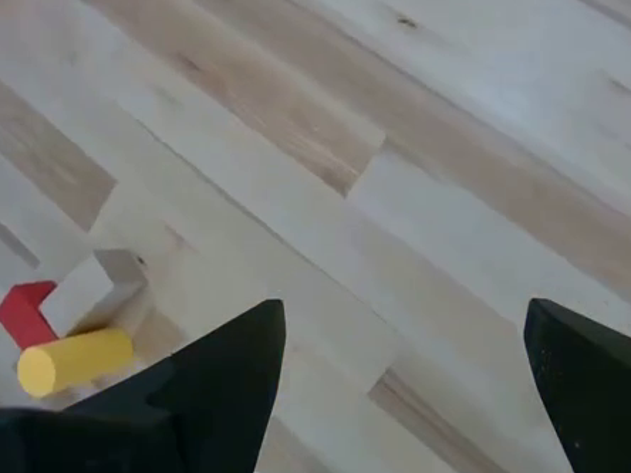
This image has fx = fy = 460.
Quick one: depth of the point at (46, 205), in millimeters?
365 millimeters
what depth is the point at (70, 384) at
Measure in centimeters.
29 centimeters
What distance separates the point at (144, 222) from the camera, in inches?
13 inches
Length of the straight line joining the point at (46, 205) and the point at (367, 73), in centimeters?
26 centimeters
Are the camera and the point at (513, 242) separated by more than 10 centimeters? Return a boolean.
True
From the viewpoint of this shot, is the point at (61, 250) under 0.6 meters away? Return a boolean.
True
